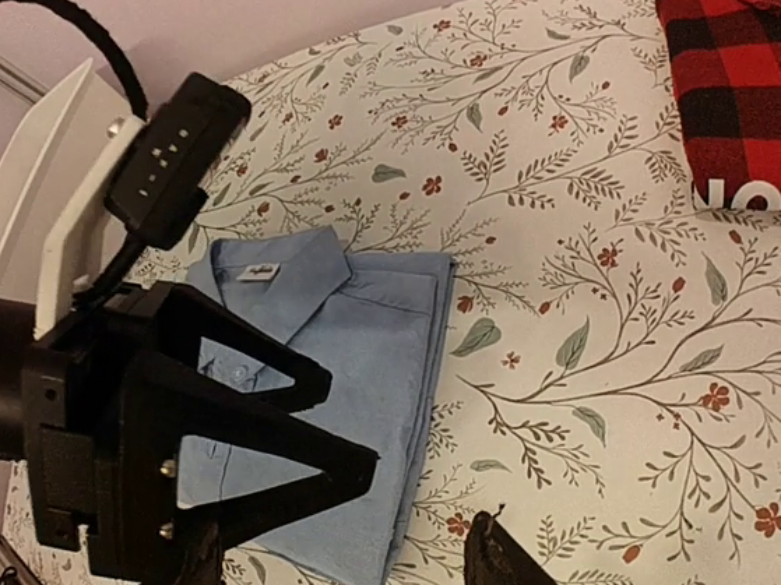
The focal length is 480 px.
<question>How should the jaws travel relative to themselves to get to the plaid at x=717, y=59? Say it as you would aloud.</question>
<answer>right by twenty-four centimetres / up by thirteen centimetres / forward by nineteen centimetres</answer>
<question>which way to nudge the arm for the white label at x=254, y=272, left or right</question>
<answer>left</answer>
<question>Ignoring left-right and up-down, how far ahead of the fingers along the gripper's axis is the blue cloth at x=366, y=312? Say it as you would aloud.</question>
<answer>twenty-one centimetres</answer>
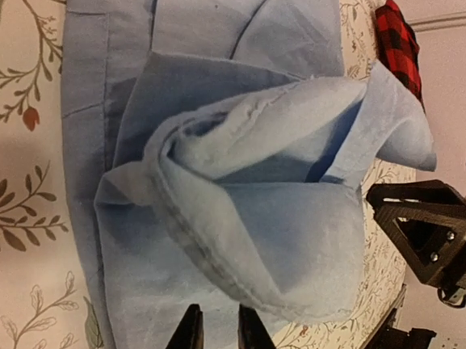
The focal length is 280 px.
<question>How should the jaws travel relative to themselves to get to the plaid at x=399, y=48? Say it as you would aloud.</question>
<answer>right by twenty-eight centimetres / up by twelve centimetres / forward by thirty-two centimetres</answer>
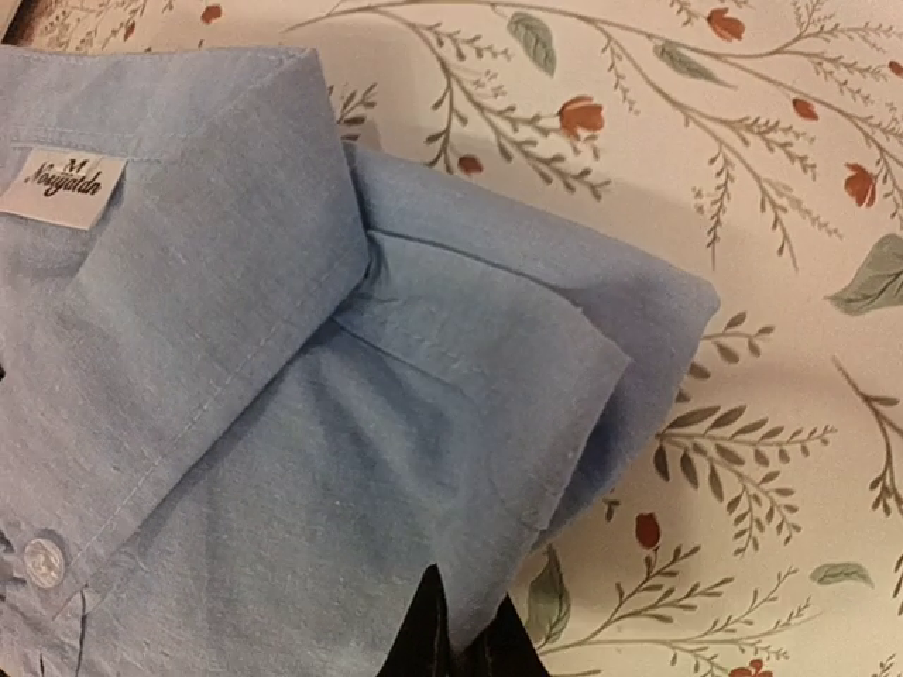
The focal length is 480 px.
<question>How should the jaws travel relative to themselves to get to the white label at x=74, y=203? Say it as you would aloud.</question>
<answer>left by nine centimetres / up by eight centimetres / forward by three centimetres</answer>
